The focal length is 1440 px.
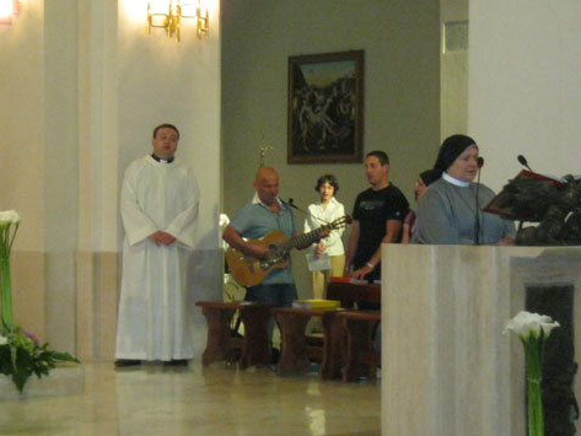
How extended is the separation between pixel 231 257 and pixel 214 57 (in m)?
1.86

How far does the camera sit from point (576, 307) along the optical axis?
22.4 ft

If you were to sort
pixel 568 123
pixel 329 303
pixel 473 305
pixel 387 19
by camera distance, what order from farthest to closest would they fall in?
pixel 387 19 > pixel 329 303 > pixel 568 123 > pixel 473 305

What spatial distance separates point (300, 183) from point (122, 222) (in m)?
5.59

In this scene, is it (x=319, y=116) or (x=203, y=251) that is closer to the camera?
(x=203, y=251)

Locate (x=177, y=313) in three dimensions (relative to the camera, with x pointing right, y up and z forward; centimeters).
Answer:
(-86, -73, 1091)

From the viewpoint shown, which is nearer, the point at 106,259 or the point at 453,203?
the point at 453,203

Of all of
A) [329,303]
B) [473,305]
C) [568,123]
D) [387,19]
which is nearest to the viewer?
[473,305]

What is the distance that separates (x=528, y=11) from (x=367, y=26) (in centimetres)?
815

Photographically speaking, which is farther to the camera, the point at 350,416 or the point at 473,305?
the point at 350,416

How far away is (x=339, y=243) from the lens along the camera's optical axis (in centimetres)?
1486

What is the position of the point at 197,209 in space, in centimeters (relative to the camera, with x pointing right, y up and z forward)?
(-72, 7, 1101)

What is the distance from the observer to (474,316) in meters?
6.61

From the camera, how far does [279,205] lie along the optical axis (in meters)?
10.9

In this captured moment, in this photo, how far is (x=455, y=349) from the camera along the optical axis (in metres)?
6.65

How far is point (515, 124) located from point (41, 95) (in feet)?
15.0

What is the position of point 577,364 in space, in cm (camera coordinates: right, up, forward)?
(135, -69, 680)

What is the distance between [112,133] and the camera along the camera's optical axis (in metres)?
11.2

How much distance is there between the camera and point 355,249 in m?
10.7

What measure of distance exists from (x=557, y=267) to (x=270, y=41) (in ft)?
35.3

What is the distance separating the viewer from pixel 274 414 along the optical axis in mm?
8214

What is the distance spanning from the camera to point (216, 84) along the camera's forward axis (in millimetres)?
11705

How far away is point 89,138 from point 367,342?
301cm
